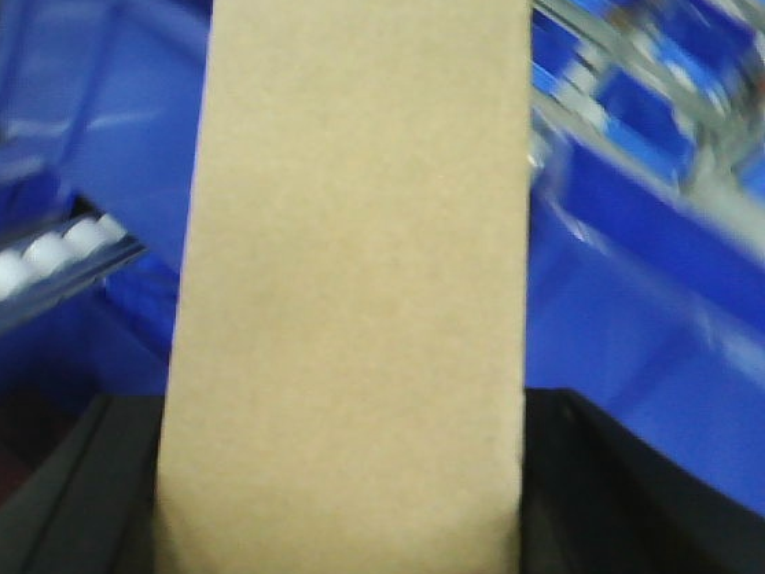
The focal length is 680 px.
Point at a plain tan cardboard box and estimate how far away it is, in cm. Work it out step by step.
Pixel: (342, 449)
Edges: (184, 269), (523, 278)
Size in the image = sqrt((523 - 184)**2 + (278 - 269)**2) = 339 px
Physical size ~ 5.0 cm
Distance = focal length * physical size / size in the image = 680 * 5.0 / 339 = 10.0 cm
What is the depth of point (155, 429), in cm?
9.7
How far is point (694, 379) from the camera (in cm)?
53.2
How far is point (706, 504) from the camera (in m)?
0.08
